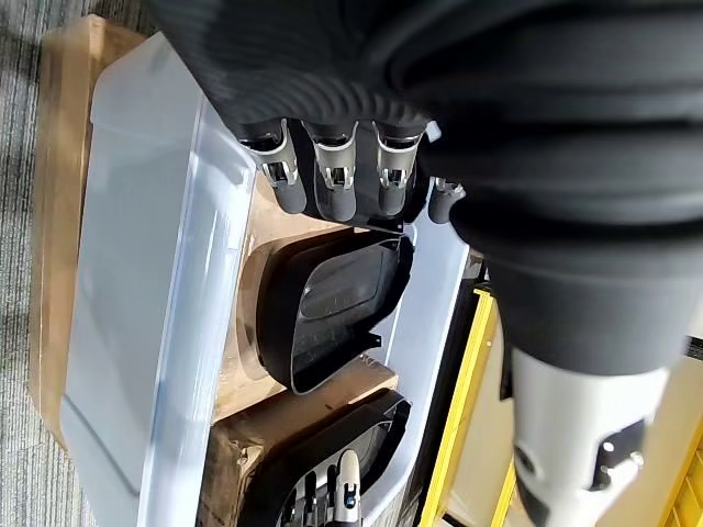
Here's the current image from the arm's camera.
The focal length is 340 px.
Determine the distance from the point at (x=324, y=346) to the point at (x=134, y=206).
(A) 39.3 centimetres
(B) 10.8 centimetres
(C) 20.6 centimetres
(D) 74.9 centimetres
(C)
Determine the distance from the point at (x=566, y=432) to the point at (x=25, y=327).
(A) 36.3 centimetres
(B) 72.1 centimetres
(B)
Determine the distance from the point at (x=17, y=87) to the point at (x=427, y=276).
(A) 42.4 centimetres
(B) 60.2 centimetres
(B)
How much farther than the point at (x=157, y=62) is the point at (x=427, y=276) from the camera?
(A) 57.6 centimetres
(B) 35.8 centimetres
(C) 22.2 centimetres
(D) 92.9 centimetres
(C)
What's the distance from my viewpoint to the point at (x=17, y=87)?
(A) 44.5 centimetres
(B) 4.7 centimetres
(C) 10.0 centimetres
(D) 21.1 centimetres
(A)
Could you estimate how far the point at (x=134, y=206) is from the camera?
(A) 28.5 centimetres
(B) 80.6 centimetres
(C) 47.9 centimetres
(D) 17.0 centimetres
(A)
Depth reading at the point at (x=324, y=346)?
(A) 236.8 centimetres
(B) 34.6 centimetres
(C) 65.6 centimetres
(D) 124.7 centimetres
(B)
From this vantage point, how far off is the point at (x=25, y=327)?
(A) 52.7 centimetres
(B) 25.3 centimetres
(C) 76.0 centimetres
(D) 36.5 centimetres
(A)
